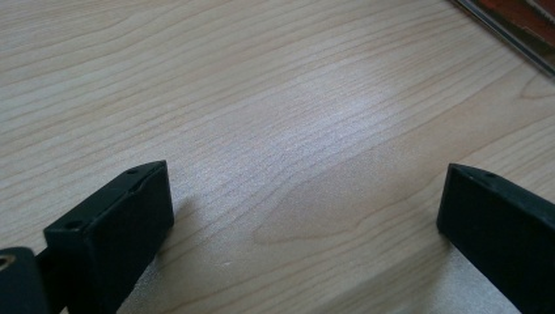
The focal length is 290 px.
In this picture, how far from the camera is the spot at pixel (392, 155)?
122 millimeters

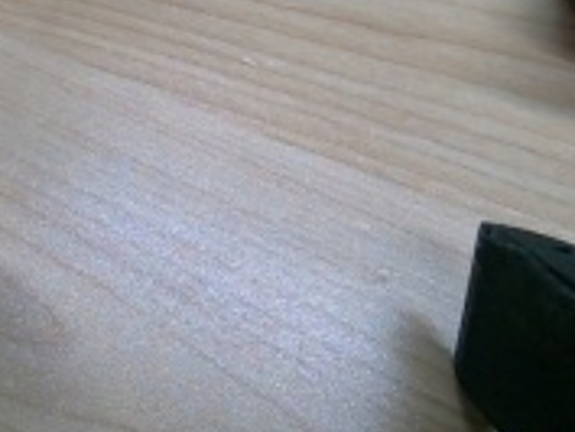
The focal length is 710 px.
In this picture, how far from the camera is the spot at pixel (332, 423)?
102 millimeters

